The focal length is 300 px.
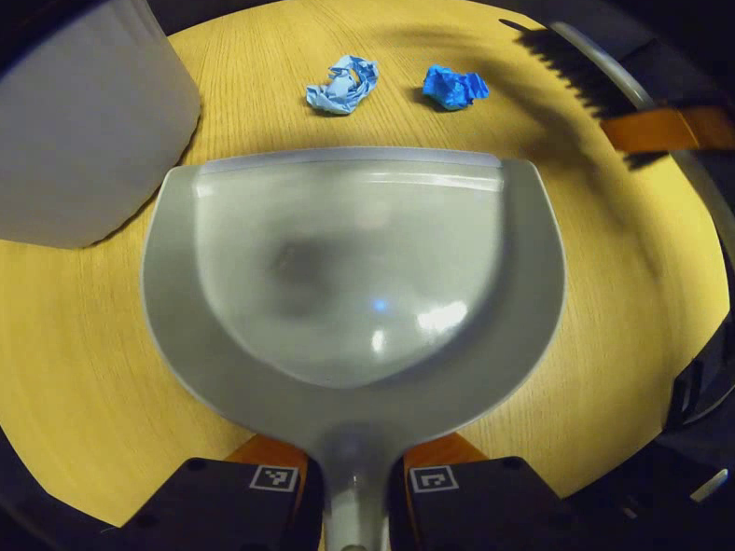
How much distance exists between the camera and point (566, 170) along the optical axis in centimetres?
16.7

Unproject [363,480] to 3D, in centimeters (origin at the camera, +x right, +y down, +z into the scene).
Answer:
(0.0, 8.1, 8.0)

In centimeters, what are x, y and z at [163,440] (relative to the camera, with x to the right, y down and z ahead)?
(-12.8, 11.6, 12.5)

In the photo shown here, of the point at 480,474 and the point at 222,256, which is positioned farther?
the point at 222,256

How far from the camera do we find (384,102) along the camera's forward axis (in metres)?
0.161

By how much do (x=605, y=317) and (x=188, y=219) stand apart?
0.876ft

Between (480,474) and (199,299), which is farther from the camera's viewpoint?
(199,299)

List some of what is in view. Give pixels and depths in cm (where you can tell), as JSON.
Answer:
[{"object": "light blue wad", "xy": [343, 85], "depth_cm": 13.5}, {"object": "deeper blue wad", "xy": [456, 88], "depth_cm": 13.6}, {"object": "white ribbed garbage bin", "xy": [64, 144]}, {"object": "dustpan", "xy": [354, 274], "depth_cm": 13.4}, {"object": "desktop", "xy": [64, 347]}]

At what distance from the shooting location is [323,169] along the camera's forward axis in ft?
0.440

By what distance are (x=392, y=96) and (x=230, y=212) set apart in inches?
5.24

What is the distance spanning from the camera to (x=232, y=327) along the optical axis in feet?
0.419

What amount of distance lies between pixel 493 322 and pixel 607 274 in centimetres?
12.2

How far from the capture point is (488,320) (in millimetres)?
128

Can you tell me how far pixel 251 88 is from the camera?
155 millimetres

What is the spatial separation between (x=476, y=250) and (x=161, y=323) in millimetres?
149

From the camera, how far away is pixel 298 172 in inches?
5.28

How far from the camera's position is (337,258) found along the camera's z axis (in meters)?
0.135
